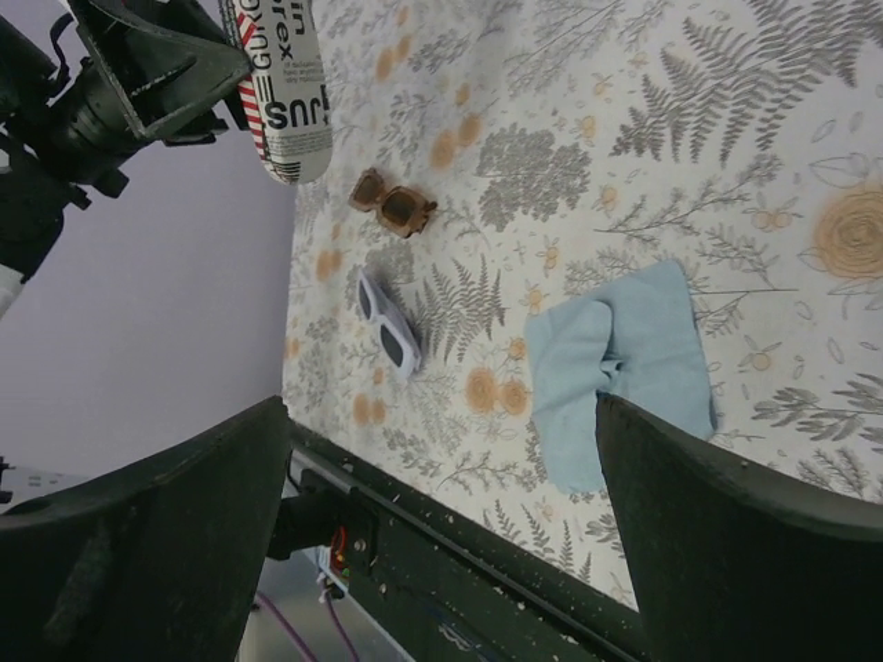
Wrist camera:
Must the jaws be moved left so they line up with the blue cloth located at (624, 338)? no
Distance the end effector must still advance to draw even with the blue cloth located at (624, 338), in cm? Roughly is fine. The approach-axis offset between the TCP and the blue cloth located at (624, 338) is 15 centimetres.
